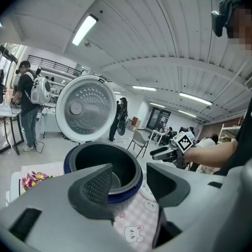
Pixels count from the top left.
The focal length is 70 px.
(1) Of the cooker at <125, 165> and the surface at <91, 170>, which one is farther from the camera?
Solution: The cooker at <125, 165>
(2) Of the surface at <154, 101> and the surface at <130, 59>, which one is farther from the camera?
Solution: The surface at <154, 101>
(3) Of the surface at <60, 142> and the surface at <180, 127>, which one is farther from the camera?
Solution: The surface at <180, 127>
(4) Of the surface at <174, 67> and the surface at <107, 114>, which one is farther from the camera?
Solution: The surface at <174, 67>
